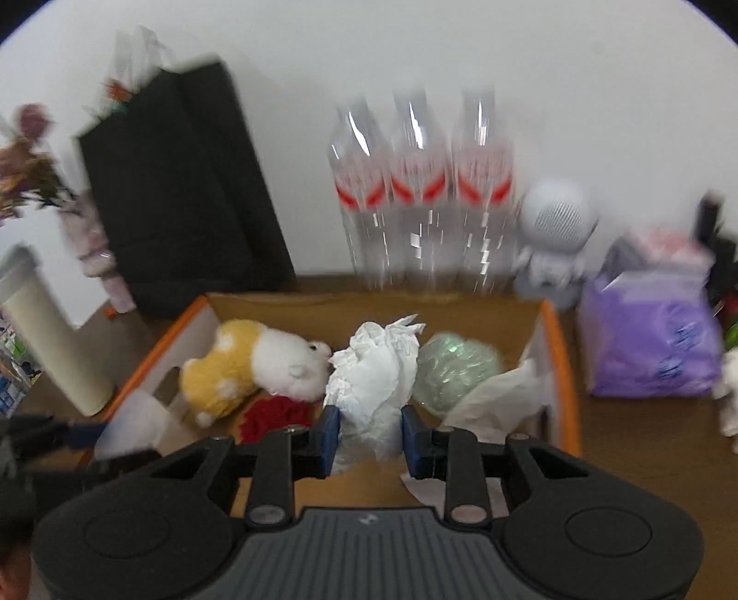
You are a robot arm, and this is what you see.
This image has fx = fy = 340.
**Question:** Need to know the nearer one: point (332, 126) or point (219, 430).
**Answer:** Of point (332, 126) and point (219, 430), the camera is closer to point (219, 430).

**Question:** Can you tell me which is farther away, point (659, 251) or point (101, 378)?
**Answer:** Given point (659, 251) and point (101, 378), the farther one from the lens is point (101, 378).

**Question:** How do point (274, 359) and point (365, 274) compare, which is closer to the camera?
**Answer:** For point (274, 359) versus point (365, 274), closer to the camera is point (274, 359).

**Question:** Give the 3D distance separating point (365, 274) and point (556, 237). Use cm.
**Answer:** Between point (365, 274) and point (556, 237), the distance is 22.4 cm.

